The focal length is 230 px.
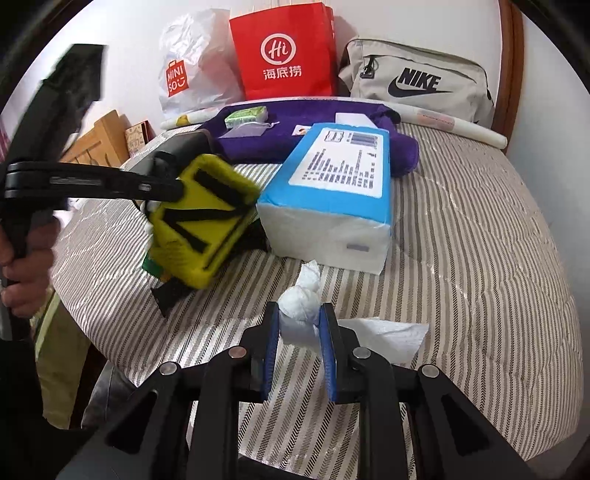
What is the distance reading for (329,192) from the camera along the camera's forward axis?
141mm

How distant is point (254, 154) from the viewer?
28.1cm

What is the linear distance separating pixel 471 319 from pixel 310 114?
422mm

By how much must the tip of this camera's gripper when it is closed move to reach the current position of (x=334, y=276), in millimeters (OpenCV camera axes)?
(26, -17, 42)

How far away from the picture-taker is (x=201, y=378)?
0.224ft

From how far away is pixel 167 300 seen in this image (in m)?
0.17

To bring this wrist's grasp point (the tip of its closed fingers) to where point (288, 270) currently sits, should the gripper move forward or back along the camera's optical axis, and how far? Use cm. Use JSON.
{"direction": "forward", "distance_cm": 5.1}

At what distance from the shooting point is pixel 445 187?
0.768ft

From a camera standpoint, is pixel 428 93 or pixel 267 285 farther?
pixel 428 93

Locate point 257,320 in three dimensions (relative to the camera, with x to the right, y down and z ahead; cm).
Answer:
(-3.0, 4.9, 15.6)

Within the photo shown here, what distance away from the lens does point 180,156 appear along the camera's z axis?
23.3 centimetres

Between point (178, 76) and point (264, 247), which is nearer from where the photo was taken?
point (264, 247)

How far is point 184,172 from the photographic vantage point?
0.17 metres

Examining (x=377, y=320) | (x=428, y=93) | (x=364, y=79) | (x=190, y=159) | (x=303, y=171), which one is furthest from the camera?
(x=364, y=79)

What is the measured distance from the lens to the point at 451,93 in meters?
0.30

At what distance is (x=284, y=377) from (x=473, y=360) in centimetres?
13.7

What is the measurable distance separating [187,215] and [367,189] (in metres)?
0.13

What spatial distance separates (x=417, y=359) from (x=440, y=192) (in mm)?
198

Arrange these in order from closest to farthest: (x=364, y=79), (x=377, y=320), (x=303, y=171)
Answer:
(x=377, y=320) → (x=303, y=171) → (x=364, y=79)

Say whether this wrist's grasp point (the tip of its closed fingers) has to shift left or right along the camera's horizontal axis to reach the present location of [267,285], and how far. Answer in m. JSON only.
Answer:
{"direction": "left", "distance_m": 0.026}

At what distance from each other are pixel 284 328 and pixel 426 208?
0.630 ft

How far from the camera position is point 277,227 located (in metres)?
0.16

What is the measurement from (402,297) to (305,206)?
0.10 metres

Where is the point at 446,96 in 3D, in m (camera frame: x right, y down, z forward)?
(0.298, -0.315, 0.310)

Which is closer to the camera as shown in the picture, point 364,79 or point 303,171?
point 303,171

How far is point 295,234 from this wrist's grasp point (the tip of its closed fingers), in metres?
0.06

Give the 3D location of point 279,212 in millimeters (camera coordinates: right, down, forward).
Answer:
(-13, -25, 145)
